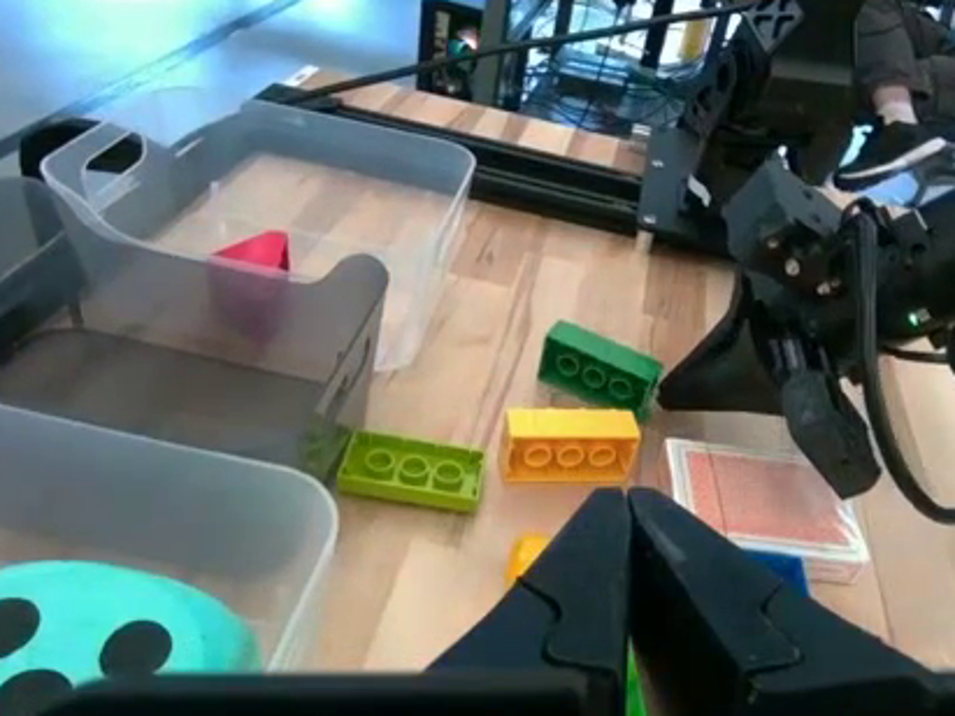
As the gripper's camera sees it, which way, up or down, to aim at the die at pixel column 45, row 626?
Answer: down
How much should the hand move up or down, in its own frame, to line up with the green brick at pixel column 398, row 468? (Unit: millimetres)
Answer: 100 mm down
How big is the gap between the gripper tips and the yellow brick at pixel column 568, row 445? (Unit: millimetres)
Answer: 252 mm
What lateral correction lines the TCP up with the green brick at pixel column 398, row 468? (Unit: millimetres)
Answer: 89 mm to the left
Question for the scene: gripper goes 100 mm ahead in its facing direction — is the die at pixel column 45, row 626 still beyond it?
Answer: nope
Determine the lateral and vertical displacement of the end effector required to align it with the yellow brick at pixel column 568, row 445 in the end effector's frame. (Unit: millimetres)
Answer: 10 mm to the left, 92 mm down
